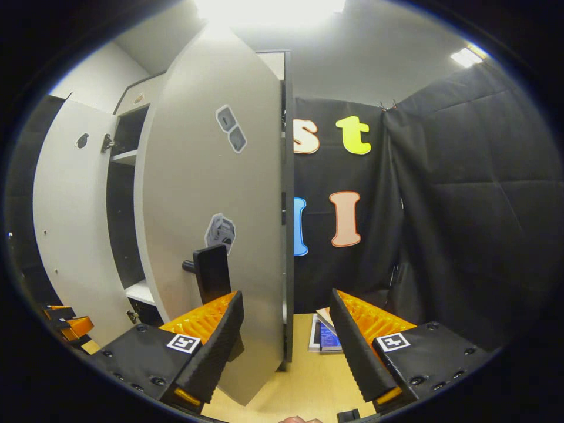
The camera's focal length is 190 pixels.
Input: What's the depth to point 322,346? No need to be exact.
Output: 48 cm.
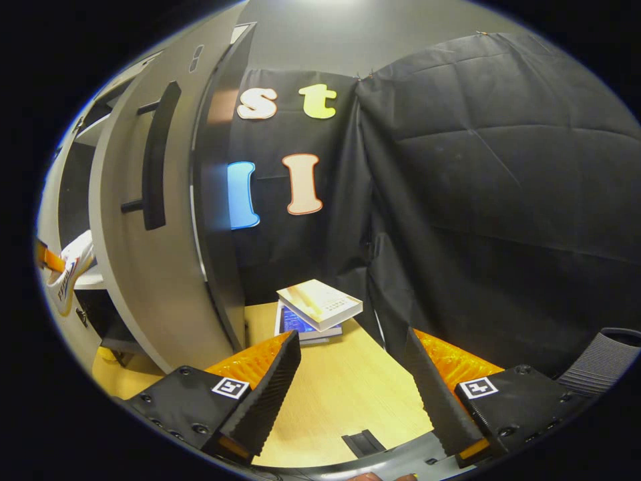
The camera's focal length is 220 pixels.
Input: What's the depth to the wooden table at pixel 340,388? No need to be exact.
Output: 39 cm.
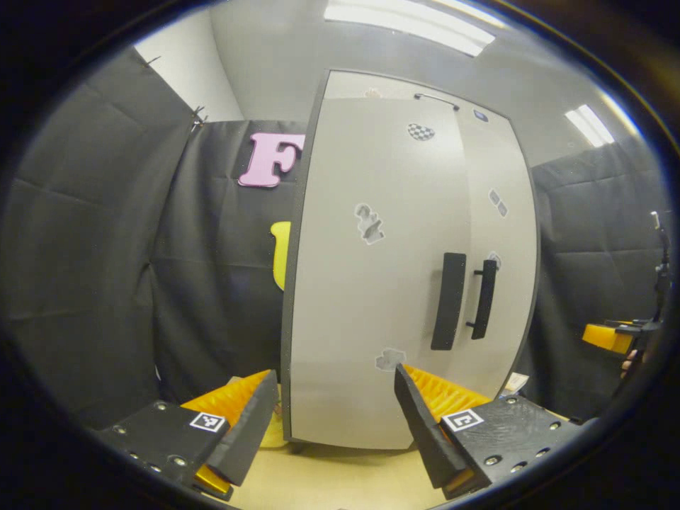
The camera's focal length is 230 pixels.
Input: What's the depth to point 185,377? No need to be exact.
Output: 75 cm.
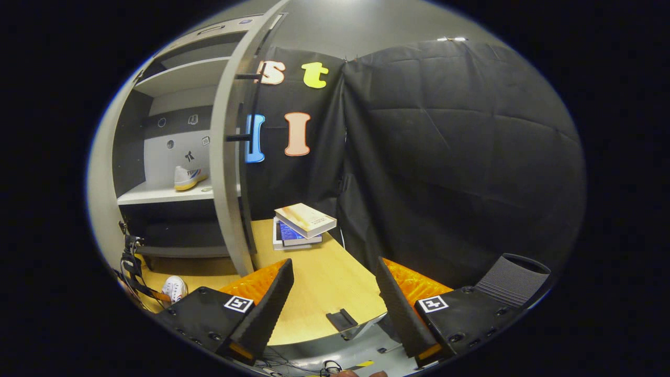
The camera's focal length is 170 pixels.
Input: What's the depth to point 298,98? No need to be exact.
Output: 83 cm.
